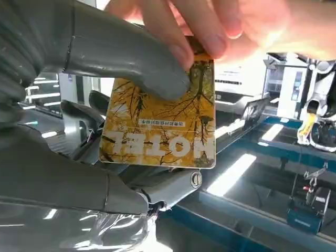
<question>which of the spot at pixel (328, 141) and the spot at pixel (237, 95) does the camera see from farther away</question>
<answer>My answer is the spot at pixel (237, 95).</answer>
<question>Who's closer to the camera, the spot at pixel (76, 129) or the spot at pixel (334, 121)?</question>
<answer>That's the spot at pixel (334, 121).</answer>
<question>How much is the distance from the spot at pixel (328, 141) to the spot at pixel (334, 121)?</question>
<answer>Close to 0.19 m.</answer>
